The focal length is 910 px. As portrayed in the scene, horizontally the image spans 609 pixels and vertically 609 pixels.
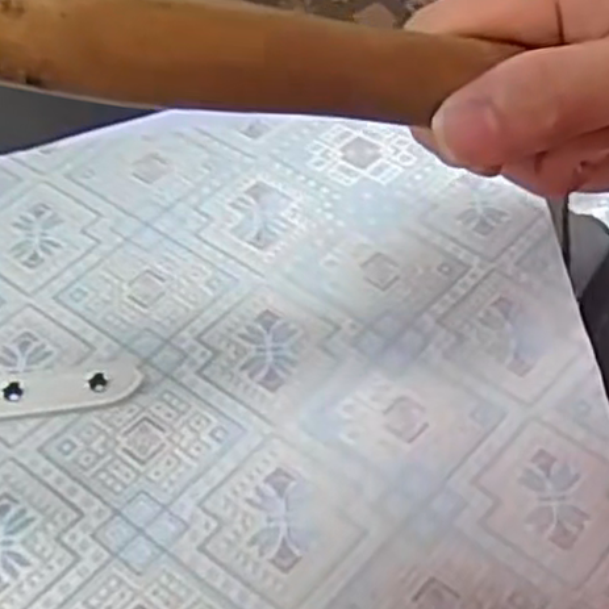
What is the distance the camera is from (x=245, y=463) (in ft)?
1.160

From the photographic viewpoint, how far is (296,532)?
1.107 feet

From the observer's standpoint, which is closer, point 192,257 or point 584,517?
point 584,517

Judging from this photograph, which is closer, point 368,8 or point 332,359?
point 332,359

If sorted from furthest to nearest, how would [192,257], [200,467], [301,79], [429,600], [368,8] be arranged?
1. [368,8]
2. [192,257]
3. [200,467]
4. [429,600]
5. [301,79]

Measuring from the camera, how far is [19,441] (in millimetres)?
368

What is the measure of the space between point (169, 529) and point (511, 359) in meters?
0.151

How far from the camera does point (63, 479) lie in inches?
14.01

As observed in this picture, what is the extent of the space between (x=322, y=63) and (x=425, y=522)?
0.192m

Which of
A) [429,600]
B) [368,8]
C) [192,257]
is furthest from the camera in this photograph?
[368,8]

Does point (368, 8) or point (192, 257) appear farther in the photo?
point (368, 8)

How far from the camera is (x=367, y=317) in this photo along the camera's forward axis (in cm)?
38.7

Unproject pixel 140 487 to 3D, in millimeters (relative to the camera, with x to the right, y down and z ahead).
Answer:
(-61, 68, 352)

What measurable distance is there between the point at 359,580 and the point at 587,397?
118mm

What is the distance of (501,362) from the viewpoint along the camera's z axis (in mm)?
375

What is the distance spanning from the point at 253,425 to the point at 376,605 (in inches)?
3.29

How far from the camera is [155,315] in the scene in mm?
395

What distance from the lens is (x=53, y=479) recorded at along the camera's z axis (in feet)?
1.168

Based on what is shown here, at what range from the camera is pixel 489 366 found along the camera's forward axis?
37.4cm

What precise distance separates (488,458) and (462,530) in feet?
0.102

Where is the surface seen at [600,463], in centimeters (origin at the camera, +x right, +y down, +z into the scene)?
(11.6, 6.2, 35.0)

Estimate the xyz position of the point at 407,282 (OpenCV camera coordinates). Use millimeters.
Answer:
(45, -10, 398)

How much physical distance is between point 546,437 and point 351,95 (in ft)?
0.631
